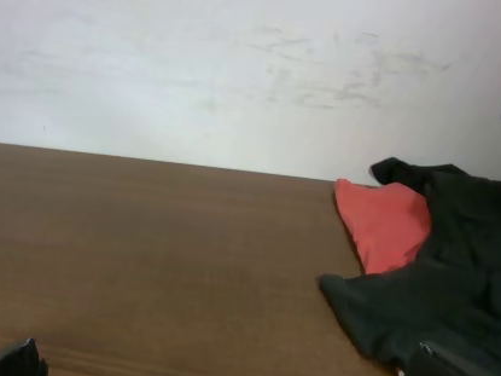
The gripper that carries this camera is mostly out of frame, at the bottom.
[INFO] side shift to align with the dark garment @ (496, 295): right by 221 mm
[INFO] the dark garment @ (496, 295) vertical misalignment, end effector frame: down by 118 mm
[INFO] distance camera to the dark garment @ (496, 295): 315 mm
